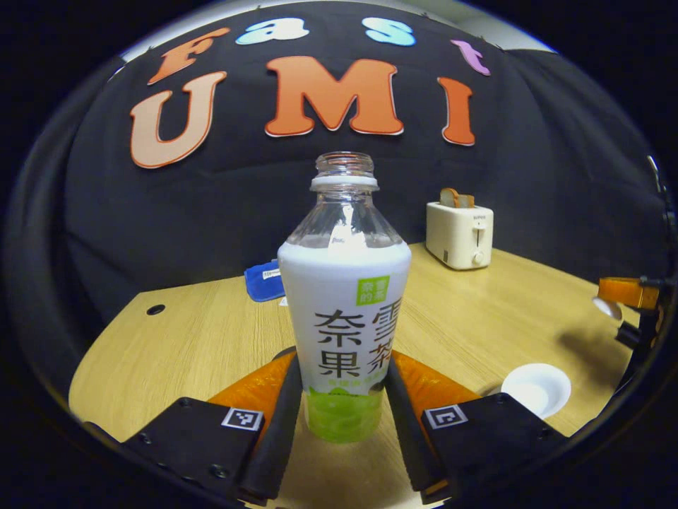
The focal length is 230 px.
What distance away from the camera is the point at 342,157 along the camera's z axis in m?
0.09

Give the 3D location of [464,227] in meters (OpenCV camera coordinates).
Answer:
(0.303, -0.076, 0.483)

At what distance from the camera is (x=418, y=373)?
0.333ft

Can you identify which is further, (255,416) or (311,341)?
(311,341)

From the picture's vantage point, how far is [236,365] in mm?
270

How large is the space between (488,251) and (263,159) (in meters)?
0.64

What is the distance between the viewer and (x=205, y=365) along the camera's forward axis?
260 millimetres

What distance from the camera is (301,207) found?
0.59 m

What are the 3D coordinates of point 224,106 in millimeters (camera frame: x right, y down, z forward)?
(-295, -436, 404)

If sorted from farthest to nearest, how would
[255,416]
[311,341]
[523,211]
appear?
[523,211]
[311,341]
[255,416]

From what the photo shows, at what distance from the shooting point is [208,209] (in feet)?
1.73

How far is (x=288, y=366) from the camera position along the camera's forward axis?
114mm

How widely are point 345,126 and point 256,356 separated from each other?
0.62m

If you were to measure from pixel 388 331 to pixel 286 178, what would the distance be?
548mm

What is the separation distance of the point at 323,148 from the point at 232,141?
0.783ft

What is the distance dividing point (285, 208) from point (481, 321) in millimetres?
543

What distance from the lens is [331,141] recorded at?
0.53 meters

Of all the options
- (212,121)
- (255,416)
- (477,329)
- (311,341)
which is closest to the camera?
(255,416)

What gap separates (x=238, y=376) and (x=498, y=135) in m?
1.14

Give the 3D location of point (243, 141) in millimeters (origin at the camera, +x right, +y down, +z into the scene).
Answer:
(-242, -326, 470)

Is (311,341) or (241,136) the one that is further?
(241,136)

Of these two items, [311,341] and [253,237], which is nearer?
[311,341]

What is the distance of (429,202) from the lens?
685 mm
